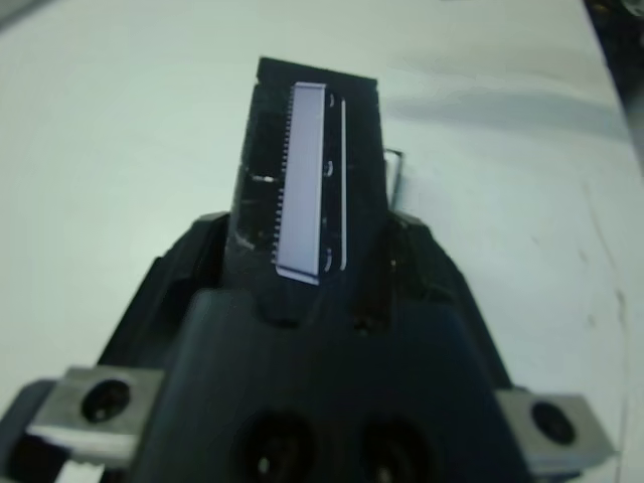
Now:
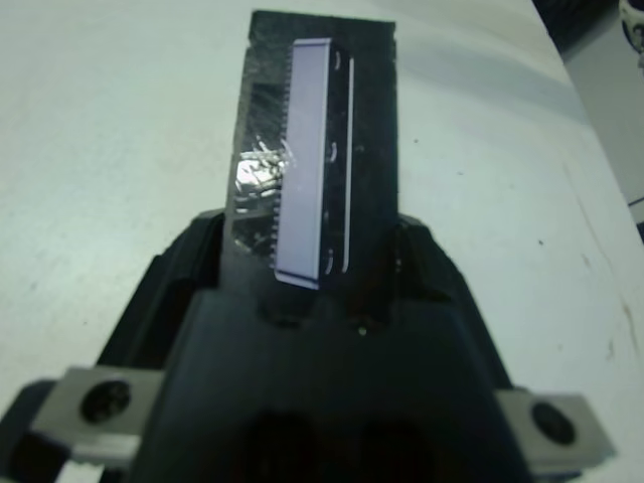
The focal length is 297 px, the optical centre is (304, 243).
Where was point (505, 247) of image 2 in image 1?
[498, 241]
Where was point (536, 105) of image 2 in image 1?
[566, 138]
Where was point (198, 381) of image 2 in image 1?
on the gripper
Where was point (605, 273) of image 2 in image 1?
[602, 266]
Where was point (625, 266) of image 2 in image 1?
[631, 263]
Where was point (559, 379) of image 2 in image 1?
[526, 326]
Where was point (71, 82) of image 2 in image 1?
hidden
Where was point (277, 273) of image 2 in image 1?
moved
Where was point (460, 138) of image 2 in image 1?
[477, 170]
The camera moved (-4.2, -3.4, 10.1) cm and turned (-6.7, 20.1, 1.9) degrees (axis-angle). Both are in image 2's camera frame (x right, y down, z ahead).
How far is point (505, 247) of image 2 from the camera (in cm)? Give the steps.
Same point in image 1: (498, 241)
Lens distortion: small
With the camera's turn undone = (498, 241) rotated by (6.7, -20.1, -1.9) degrees = (373, 205)
Disparity in x = 373 - 505 = -132 px
Pixels from centre = 373 - 304 = 69 px
Depth = (focal length * move right - pixels from centre * move ahead) / disparity = (297 * (-4.2) - 69 * 10.1) / (-132) = (-1247.4 - 696.9) / (-132) = -1944.3 / (-132) = 14.7 cm
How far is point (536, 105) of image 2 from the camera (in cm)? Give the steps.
Same point in image 1: (566, 138)
Lens distortion: small
With the camera's turn undone = (566, 138) rotated by (6.7, -20.1, -1.9) degrees = (423, 117)
Disparity in x = 423 - 536 = -113 px
Pixels from centre = 423 - 304 = 119 px
Depth = (focal length * move right - pixels from centre * move ahead) / disparity = (297 * (-4.2) - 119 * 10.1) / (-113) = (-1247.4 - 1201.9) / (-113) = -2449.3 / (-113) = 21.7 cm
